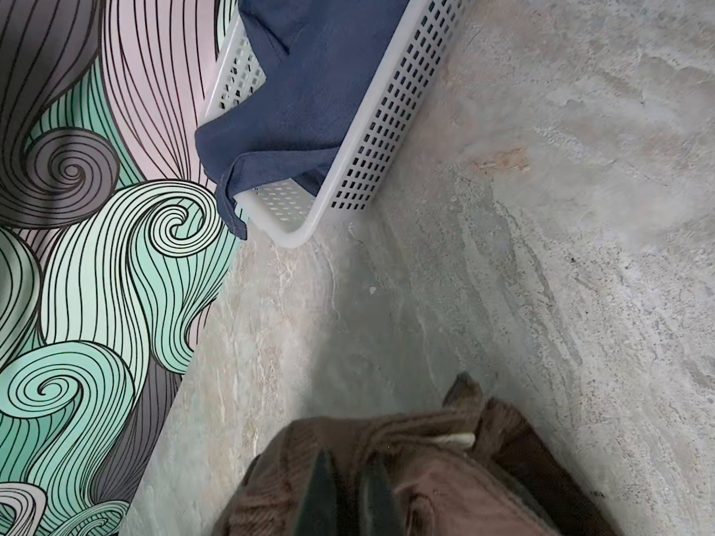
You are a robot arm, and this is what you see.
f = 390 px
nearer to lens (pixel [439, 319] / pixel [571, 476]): pixel [571, 476]
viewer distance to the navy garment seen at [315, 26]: 0.338 m
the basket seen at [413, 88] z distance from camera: 0.348 m
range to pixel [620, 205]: 0.279 m
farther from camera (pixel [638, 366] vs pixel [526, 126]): pixel [526, 126]
